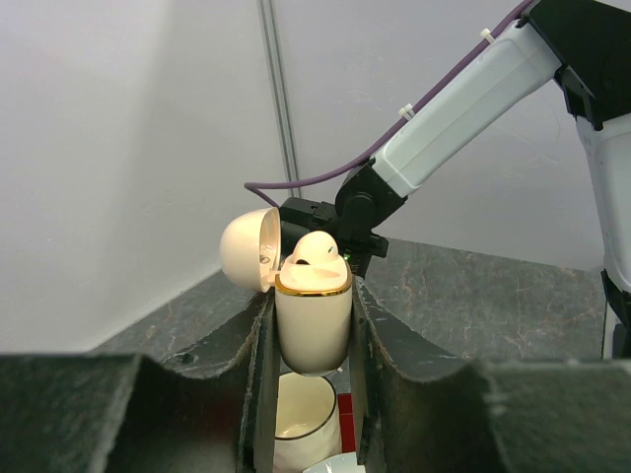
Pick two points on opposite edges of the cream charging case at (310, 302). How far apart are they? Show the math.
Physical span ≈ 5.0 cm
Edge pixels: (249, 213), (346, 355)
Span in the image = sqrt((346 - 249)^2 + (355 - 213)^2) = 172 px
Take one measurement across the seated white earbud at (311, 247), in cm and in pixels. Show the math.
Physical span ≈ 1.4 cm
Edge pixels: (295, 247), (336, 247)
Span in the image = 336 - 295 = 41 px
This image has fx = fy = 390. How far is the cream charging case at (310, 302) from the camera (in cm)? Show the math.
Depth = focal length * physical span / span in the image = 390 * 5.0 / 172 = 11.3 cm
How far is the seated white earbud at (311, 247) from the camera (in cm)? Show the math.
Depth = focal length * physical span / span in the image = 390 * 1.4 / 41 = 13.3 cm
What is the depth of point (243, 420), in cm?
6.2
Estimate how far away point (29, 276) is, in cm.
59.8
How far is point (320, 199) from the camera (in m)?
1.037
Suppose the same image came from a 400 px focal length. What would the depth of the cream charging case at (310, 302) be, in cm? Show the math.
Depth = focal length * physical span / span in the image = 400 * 5.0 / 172 = 11.6 cm
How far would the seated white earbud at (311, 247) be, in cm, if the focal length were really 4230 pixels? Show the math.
Depth = focal length * physical span / span in the image = 4230 * 1.4 / 41 = 144.4 cm
